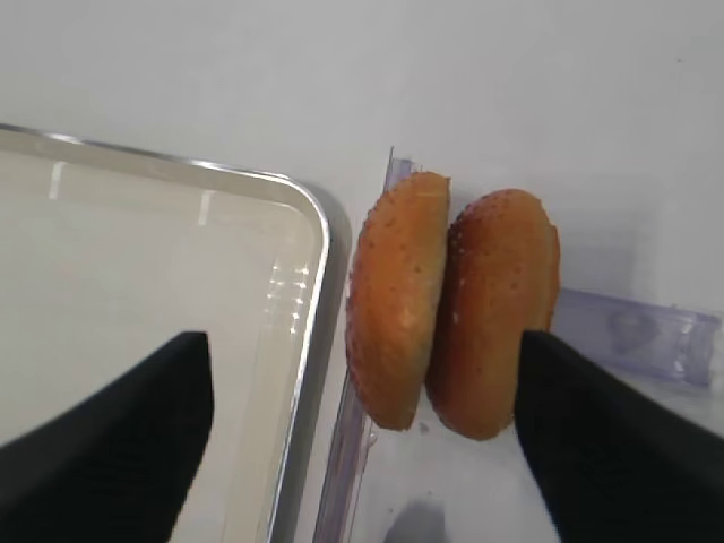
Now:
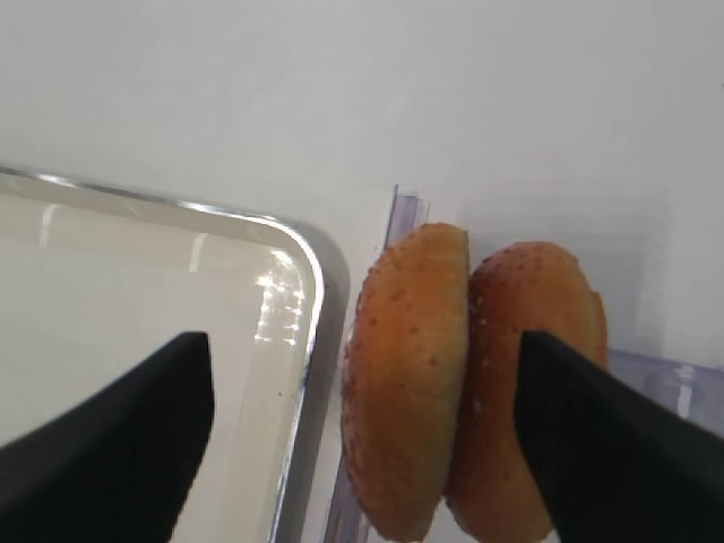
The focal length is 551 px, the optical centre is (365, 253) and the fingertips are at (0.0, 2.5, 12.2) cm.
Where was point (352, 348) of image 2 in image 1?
[355, 267]
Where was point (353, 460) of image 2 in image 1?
[355, 357]
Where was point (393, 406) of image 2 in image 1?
[385, 313]
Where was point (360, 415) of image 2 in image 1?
[360, 320]
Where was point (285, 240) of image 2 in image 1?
[295, 196]
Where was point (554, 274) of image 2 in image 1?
[519, 210]
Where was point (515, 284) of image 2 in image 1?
[487, 220]
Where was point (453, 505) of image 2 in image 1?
[436, 405]
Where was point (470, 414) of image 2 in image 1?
[449, 323]
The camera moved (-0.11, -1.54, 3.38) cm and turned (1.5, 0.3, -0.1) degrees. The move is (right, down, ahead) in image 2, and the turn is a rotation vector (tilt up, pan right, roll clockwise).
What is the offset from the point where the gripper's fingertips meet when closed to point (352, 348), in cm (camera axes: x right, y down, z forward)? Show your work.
Match in image 1: (355, 267)
Lens distortion: small
Without the rotation = (355, 267) rotated by (-1.5, -0.3, 0.1) degrees = (352, 281)
Shift in y = 281 − 348 = -67 px
Pixels from centre = 281 − 253 = 28 px
Depth = (focal length × move down − pixels from centre × move ahead) / shift = (551 × (-1.54) − 28 × 3.38) / (-67) = (-848.54 − 94.64) / (-67) = -943.18 / (-67) = 14.1 cm
Right of the camera = (x − centre x) × depth / focal length = (352 − 365) × 14.1 / 551 = -0.3 cm
Down from the camera = (y − centre y) × depth / focal length = (348 − 253) × 14.1 / 551 = 2.4 cm
From the fingertips = (right, down, depth) − fingertips = (-0.3, 2.4, 14.1) − (0.0, 2.5, 12.2) = (-0.3, -0.1, 1.9) cm
Is that point where the fingertips would close? no
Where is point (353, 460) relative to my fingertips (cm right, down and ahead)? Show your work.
Match in image 1: (355, 357)
Lens distortion: small
Without the rotation = (355, 357) rotated by (-1.5, -0.3, 0.1) degrees = (352, 372)
Shift in y = 372 − 460 = -88 px
Pixels from centre = 372 − 253 = 119 px
Depth = (focal length × move down − pixels from centre × move ahead) / shift = (551 × (-1.54) − 119 × 3.38) / (-88) = (-848.54 − 402.22) / (-88) = -1250.76 / (-88) = 14.2 cm
Right of the camera = (x − centre x) × depth / focal length = (353 − 365) × 14.2 / 551 = -0.3 cm
Down from the camera = (y − centre y) × depth / focal length = (460 − 253) × 14.2 / 551 = 5.3 cm
From the fingertips = (right, down, depth) − fingertips = (-0.3, 5.3, 14.2) − (0.0, 2.5, 12.2) = (-0.3, 2.8, 2.0) cm
Is that point where the fingertips would close? no
